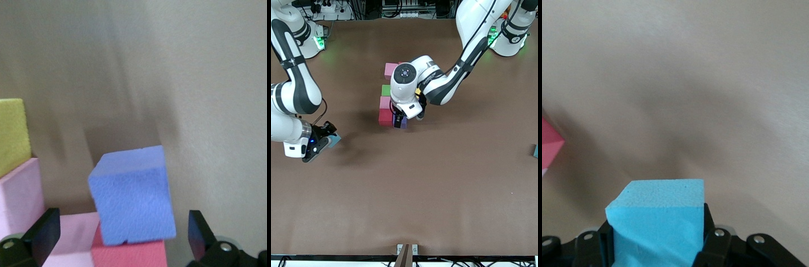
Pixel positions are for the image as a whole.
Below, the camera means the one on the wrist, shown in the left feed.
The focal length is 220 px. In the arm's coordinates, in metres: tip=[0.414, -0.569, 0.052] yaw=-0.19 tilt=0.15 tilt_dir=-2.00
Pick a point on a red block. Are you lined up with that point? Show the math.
Red block: pixel (131, 257)
Spot straight below the gripper: (124, 220)
Error right in the picture: about 0.005 m
Error up in the picture: about -0.022 m
Picture right, in the arm's axes = (cos(yaw), sin(yaw)) = (cos(-0.19), sin(-0.19)) = (0.982, -0.189)
Picture up, in the arm's axes = (-sin(yaw), cos(yaw)) = (0.189, 0.982)
Move = error right * picture right + error up * picture up = 0.005 * (0.982, -0.189) + (-0.022) * (0.189, 0.982) = (0.001, -0.023) m
Target = tip + move = (0.414, -0.569) + (0.001, -0.023) = (0.415, -0.592) m
Length of the move = sqrt(0.001^2 + (-0.023)^2) = 0.023 m
Lined up (within 0.02 m)? 0.023 >= 0.02, so no
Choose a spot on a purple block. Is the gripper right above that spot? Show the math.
Purple block: pixel (132, 195)
Spot straight below the gripper: (124, 220)
Error right in the picture: about 0.008 m
Error up in the picture: about 0.028 m
Picture right, in the arm's axes = (cos(yaw), sin(yaw)) = (cos(-0.19), sin(-0.19)) = (0.982, -0.189)
Picture up, in the arm's axes = (-sin(yaw), cos(yaw)) = (0.189, 0.982)
Move = error right * picture right + error up * picture up = 0.008 * (0.982, -0.189) + 0.028 * (0.189, 0.982) = (0.013, 0.026) m
Target = tip + move = (0.414, -0.569) + (0.013, 0.026) = (0.427, -0.543) m
Length of the move = sqrt(0.013^2 + 0.026^2) = 0.029 m
Lined up (within 0.02 m)? 0.029 >= 0.02, so no
